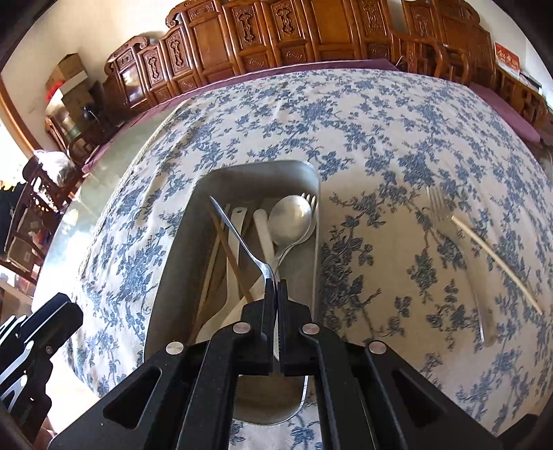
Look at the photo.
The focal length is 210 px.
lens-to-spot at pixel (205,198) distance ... 0.21 m
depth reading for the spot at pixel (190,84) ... 1.06 m
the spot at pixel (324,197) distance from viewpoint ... 0.23 m
